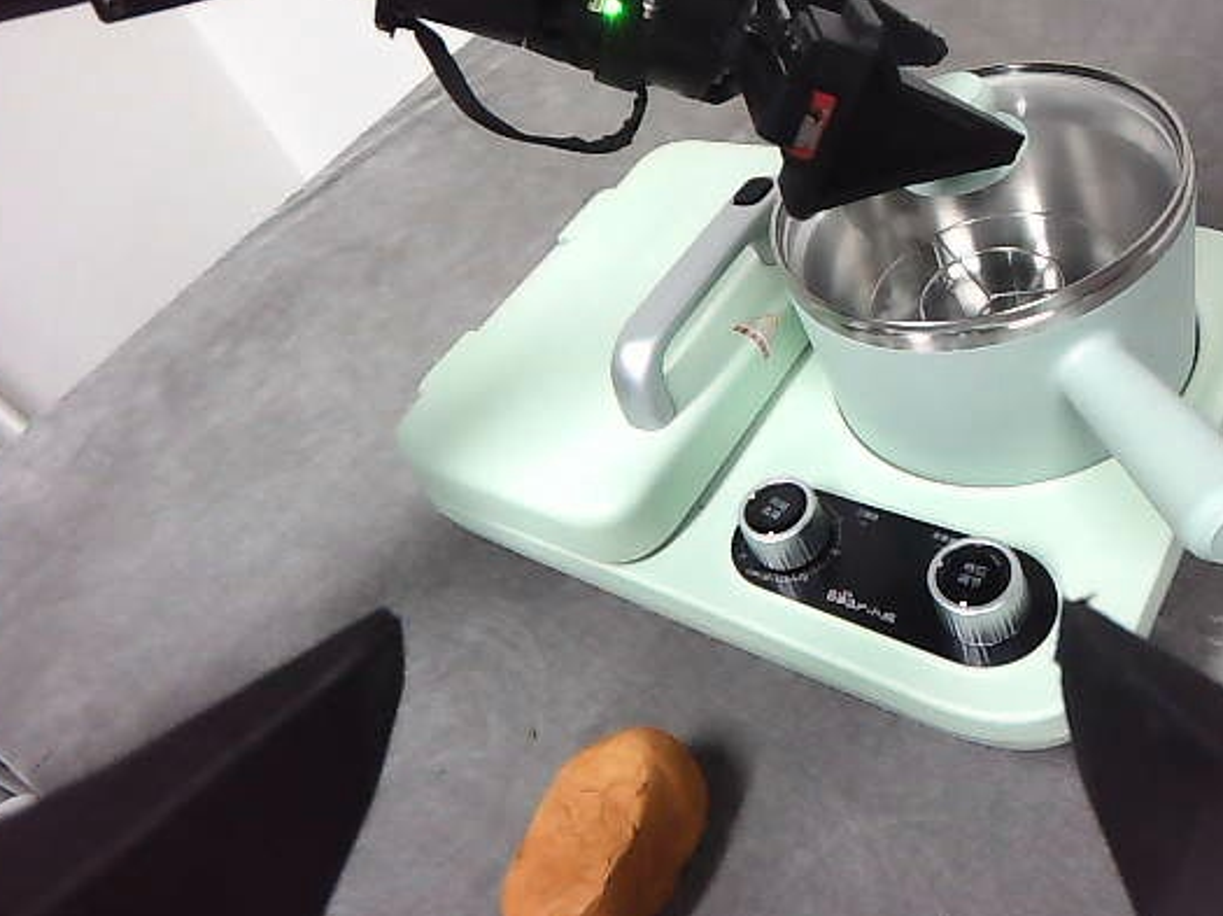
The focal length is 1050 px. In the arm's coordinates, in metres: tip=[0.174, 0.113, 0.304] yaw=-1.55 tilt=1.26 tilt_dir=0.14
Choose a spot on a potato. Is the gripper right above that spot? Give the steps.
Potato: at (613, 833)
Going straight down, the gripper lands: below the image
Error right in the image ≈ -0.133 m
Error up in the image ≈ 0.111 m
Image right, in the arm's axes = (cos(yaw), sin(yaw)) = (cos(-1.55), sin(-1.55)) = (0.021, -1.000)
Image up, in the arm's axes = (-sin(yaw), cos(yaw)) = (1.000, 0.021)
Move = error right × image right + error up × image up = -0.133 × (0.021, -1.000) + 0.111 × (1.000, 0.021) = (0.108, 0.135) m
Goal = tip + move = (0.174, 0.113) + (0.108, 0.135) = (0.282, 0.248) m
Length of the move = √(0.108² + 0.135²) = 0.173 m
Lined up (within 0.02 m)? 0.173 ≥ 0.02, so no
